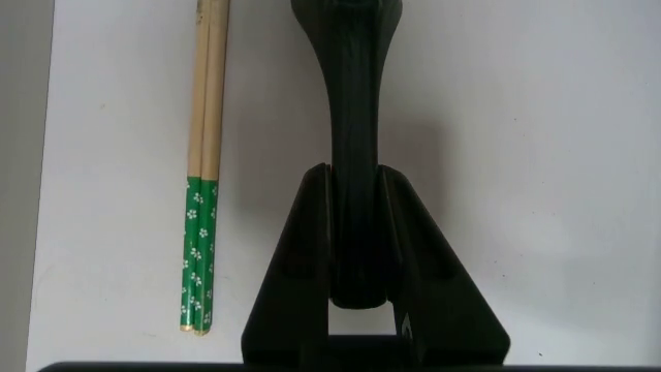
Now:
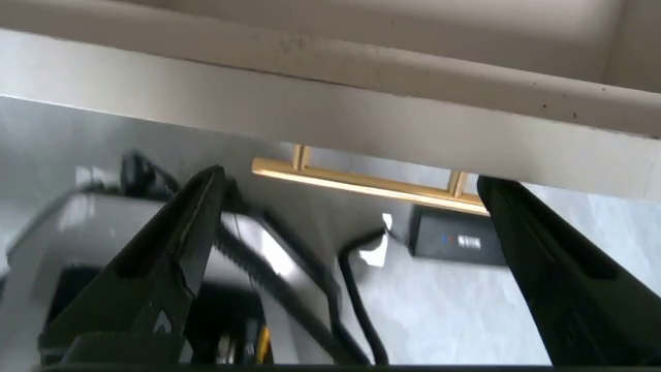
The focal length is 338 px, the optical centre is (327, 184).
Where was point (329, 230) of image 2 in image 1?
out of view
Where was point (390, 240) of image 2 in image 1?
out of view
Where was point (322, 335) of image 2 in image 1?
out of view
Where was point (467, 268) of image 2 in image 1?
out of view
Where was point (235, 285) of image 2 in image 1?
out of view
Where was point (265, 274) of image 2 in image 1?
out of view
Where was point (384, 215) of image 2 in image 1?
out of view
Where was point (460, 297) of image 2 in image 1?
out of view
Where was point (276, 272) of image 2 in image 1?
out of view
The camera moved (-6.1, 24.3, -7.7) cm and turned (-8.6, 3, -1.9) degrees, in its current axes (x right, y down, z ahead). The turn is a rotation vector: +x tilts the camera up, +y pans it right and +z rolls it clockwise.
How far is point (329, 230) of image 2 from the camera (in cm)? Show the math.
In image 1: out of view, so can't triangulate
Estimated depth ≈ 69.4 cm
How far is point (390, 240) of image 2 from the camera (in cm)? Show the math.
In image 1: out of view, so can't triangulate
Estimated depth ≈ 69.7 cm
